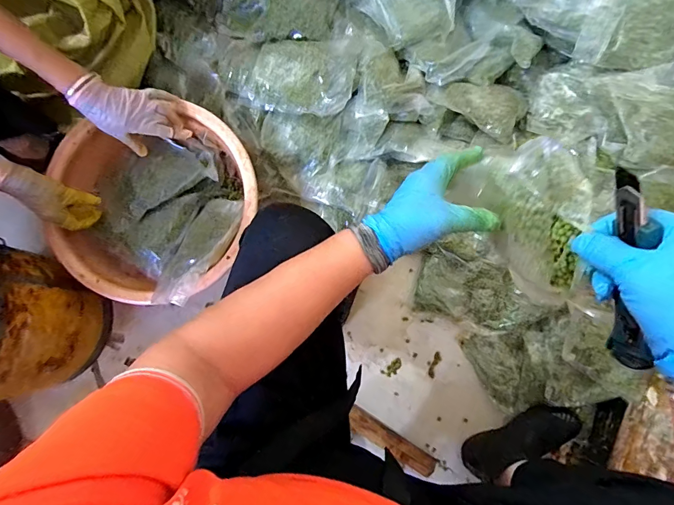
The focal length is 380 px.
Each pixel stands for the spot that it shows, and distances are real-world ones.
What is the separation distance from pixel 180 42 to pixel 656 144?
1036mm

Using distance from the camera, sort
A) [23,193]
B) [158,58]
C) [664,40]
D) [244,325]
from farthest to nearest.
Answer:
[158,58], [664,40], [23,193], [244,325]

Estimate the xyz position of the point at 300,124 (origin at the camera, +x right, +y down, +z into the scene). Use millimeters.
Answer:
(-72, -264, 782)

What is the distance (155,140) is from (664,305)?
2.568ft

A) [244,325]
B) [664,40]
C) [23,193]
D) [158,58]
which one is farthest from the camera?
[158,58]

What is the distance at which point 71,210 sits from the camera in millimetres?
691

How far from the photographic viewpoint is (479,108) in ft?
2.504

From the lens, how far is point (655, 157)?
2.261 feet

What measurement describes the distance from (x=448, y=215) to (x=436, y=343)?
52.3 centimetres

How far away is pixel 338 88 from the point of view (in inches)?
29.52

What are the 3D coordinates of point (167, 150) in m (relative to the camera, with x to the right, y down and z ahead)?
(-0.325, -0.199, 0.753)

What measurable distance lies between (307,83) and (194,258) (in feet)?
1.295

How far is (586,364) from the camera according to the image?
704 millimetres

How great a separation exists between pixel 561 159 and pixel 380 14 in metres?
0.667

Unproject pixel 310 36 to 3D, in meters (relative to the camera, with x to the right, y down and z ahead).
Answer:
(-0.052, -0.453, 0.794)

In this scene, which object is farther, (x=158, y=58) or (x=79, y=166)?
(x=158, y=58)

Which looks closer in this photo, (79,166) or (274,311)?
(274,311)

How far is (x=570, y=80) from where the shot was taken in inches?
30.51

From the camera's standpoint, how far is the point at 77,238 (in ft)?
2.378

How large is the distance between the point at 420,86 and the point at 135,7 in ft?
2.123

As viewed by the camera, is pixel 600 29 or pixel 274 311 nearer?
pixel 274 311

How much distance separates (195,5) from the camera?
885 mm

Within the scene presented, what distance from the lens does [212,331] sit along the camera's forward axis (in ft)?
1.086
